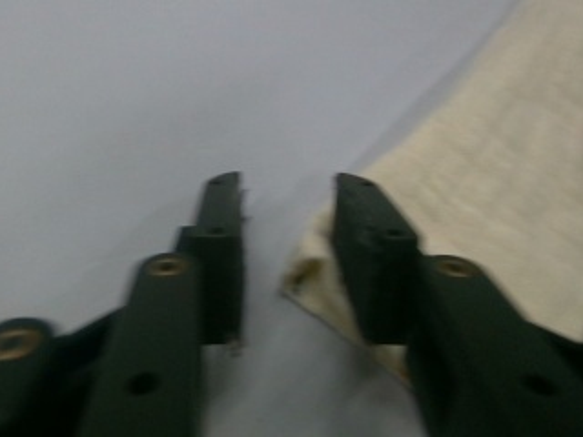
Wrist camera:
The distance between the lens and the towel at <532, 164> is 12.0cm.
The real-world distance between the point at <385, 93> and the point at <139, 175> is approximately 9.0cm.
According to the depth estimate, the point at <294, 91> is 13.9cm from the camera.
